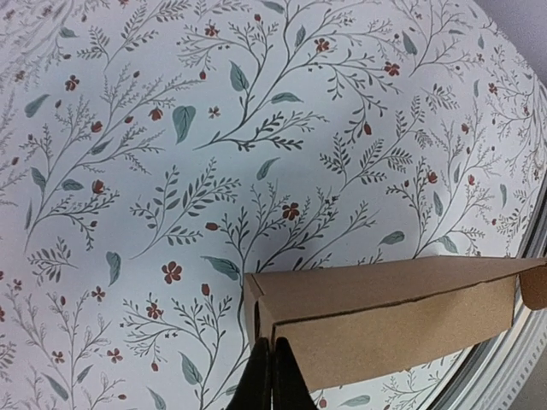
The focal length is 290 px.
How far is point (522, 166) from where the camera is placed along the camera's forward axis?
0.898ft

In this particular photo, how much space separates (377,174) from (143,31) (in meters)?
0.26

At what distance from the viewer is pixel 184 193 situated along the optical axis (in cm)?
22.0

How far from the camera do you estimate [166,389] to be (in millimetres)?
199

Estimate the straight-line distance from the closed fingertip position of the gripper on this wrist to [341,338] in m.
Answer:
0.04

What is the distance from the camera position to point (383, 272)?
0.19 m

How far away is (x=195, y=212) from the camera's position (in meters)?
0.22

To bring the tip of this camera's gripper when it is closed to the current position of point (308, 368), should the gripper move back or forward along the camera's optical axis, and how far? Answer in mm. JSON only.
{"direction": "forward", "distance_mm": 26}

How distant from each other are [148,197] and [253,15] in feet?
0.65

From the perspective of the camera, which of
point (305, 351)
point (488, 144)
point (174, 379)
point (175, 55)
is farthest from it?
point (488, 144)

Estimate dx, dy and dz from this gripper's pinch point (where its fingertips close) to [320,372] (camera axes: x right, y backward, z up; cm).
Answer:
(2.3, -2.7, -2.9)

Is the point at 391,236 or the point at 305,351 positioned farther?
the point at 391,236

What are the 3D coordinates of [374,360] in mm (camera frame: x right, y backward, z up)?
(52, -126, -81)

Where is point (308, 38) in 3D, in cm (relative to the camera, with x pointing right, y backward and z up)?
(3.6, -25.0, 15.5)

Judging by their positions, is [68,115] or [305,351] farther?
[68,115]

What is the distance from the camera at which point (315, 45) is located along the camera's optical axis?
251 mm

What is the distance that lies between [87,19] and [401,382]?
0.49m

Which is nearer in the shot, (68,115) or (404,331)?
(404,331)

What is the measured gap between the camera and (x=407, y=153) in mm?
249

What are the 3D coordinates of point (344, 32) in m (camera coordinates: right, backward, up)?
(0.074, -0.257, 0.171)

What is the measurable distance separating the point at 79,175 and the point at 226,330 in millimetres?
178

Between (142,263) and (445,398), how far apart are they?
353 mm

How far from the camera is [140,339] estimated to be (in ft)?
0.66

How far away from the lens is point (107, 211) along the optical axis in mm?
211

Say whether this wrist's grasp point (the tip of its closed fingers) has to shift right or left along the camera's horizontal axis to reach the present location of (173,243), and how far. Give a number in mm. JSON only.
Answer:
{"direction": "left", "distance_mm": 75}

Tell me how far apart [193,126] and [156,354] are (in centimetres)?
18.9

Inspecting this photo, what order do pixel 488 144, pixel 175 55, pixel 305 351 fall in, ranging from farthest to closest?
pixel 488 144
pixel 175 55
pixel 305 351
